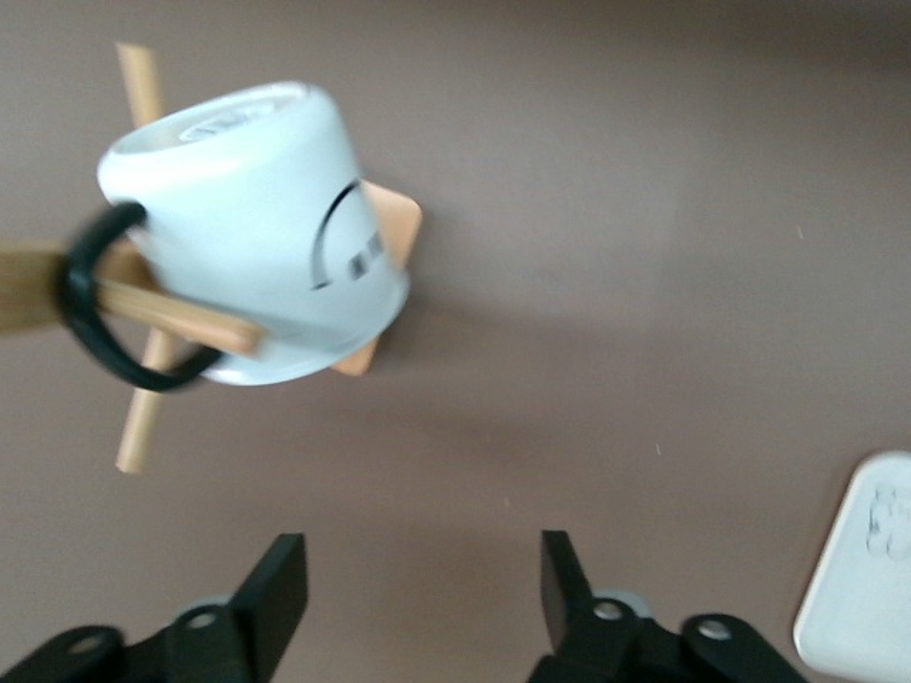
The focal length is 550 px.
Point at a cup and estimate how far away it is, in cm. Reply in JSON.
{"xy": [235, 192], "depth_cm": 18.3}
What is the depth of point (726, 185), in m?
0.46
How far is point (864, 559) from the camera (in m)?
0.51
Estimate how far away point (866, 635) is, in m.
0.52
